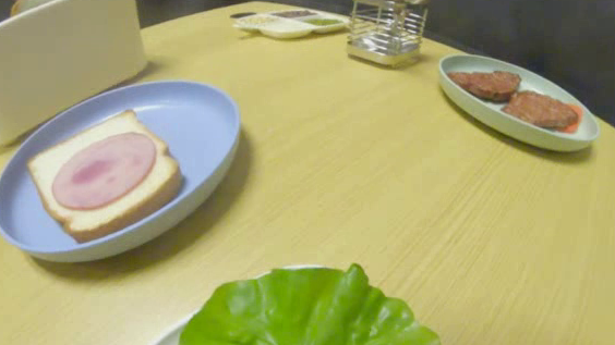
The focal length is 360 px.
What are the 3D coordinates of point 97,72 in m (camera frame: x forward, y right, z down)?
(0.354, -0.244, -0.150)

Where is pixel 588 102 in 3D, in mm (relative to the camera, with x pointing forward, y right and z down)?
(504, 501, -187)

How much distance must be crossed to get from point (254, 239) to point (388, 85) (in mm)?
275

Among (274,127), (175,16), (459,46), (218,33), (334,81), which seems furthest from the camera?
(175,16)

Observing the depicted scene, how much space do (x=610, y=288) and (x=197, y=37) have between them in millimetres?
671

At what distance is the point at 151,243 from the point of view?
21.5cm

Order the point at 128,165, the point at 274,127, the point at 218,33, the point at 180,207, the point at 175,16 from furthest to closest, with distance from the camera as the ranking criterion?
the point at 175,16 > the point at 218,33 > the point at 274,127 > the point at 128,165 > the point at 180,207

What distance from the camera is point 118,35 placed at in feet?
1.146

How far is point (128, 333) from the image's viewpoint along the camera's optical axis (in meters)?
0.163

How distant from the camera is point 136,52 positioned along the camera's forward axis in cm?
39.0

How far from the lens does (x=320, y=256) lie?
21.0 centimetres

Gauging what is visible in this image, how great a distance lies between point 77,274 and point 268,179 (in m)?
0.159

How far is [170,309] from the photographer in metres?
0.177

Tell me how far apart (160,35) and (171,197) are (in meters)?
0.542

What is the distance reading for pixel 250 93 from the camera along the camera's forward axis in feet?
1.261

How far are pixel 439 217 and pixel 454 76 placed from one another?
0.244 meters

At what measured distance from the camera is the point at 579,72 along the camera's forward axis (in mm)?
491

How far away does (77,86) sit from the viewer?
0.340 m

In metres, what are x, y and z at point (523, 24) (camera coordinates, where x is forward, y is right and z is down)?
(0.530, 0.380, -0.350)

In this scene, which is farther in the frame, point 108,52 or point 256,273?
point 108,52

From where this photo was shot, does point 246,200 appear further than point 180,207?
Yes

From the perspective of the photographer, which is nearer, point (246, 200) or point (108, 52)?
point (246, 200)

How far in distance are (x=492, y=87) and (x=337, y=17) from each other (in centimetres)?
34.4
